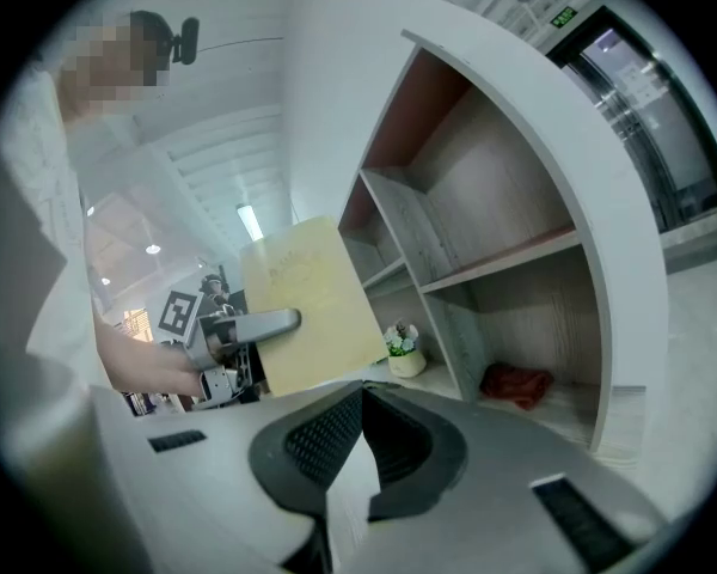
How far into the scene is the spot at 262,136, counting from the camera in centimetres? Tell me briefly. Answer: Roughly 139.1 cm.
Please determine whether the spot at 226,181 is closer to the camera than the spot at 251,327. (Y/N) Answer: N.
What distance separates the spot at 343,177 from the camera in centimetres? Tell me briefly. Answer: It's 74.0 cm away.
Depth-wise, the spot at 400,184 or the spot at 381,145: which comes first? Tell me briefly. Answer: That's the spot at 381,145.
Distance of the spot at 262,136 relative to the spot at 226,181 in centimetres? Tell me briefly. Answer: 69.9 cm or so.
How much distance lies between the spot at 381,145 and the spot at 251,327, point to point in centimetres? Tell me briefly. Answer: Just about 36.9 cm.
distance from camera to the spot at 350,278 in centimetres? Tell me briefly. Answer: Roughly 24.1 cm.
